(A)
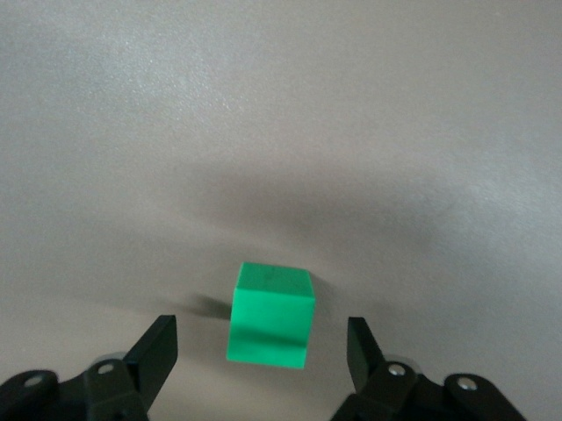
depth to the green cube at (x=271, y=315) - 0.136 meters
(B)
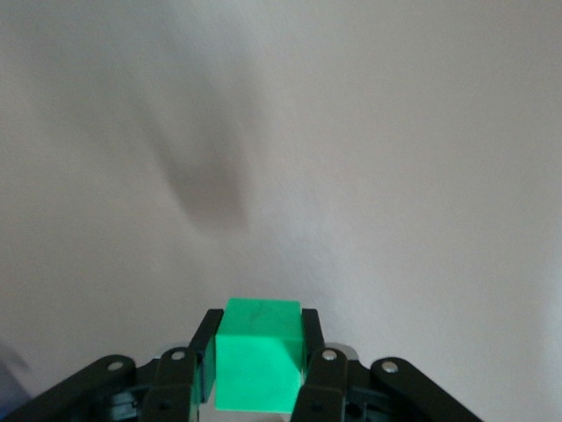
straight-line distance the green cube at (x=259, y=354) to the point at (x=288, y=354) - 0.011 meters
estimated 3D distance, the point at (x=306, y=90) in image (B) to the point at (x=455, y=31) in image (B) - 0.101 meters
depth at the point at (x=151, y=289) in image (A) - 0.164 meters
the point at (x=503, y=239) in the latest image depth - 0.261 meters
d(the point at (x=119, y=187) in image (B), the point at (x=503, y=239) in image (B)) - 0.281 meters
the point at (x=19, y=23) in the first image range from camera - 0.141 meters
